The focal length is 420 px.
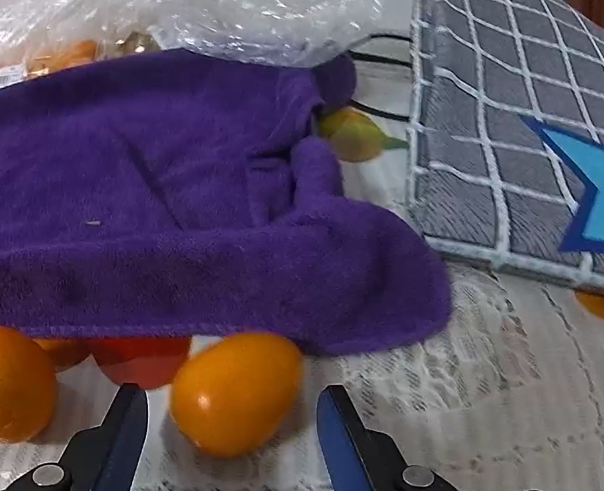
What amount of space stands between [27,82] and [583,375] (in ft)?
1.292

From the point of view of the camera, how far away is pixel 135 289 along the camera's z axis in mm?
134

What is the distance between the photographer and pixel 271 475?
0.110m

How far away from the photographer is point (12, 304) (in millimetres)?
134

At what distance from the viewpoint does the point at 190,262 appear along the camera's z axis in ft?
0.424

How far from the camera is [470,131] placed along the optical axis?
0.215 metres

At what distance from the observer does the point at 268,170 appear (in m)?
0.199

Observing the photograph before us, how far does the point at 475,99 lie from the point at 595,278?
0.422ft

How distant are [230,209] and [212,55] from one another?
135mm

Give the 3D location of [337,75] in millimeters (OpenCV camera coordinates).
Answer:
(25, -107, 254)

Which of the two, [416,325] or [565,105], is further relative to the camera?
[565,105]

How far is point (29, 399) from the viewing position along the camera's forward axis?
101mm

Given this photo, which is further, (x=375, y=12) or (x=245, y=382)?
(x=375, y=12)

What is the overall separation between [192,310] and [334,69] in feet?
0.601

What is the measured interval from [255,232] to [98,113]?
0.216 m

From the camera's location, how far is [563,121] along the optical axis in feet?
0.723

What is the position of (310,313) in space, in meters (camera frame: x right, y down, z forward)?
(0.003, 0.021, 0.134)

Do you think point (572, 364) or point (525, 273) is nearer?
point (572, 364)

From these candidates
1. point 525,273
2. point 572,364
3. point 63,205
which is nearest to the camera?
point 572,364

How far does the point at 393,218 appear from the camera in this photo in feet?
0.463

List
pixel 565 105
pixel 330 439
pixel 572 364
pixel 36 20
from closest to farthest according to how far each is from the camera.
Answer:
pixel 330 439 < pixel 572 364 < pixel 565 105 < pixel 36 20

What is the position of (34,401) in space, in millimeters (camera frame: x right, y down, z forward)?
(-79, 47, 103)

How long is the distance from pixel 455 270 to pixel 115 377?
0.137 metres
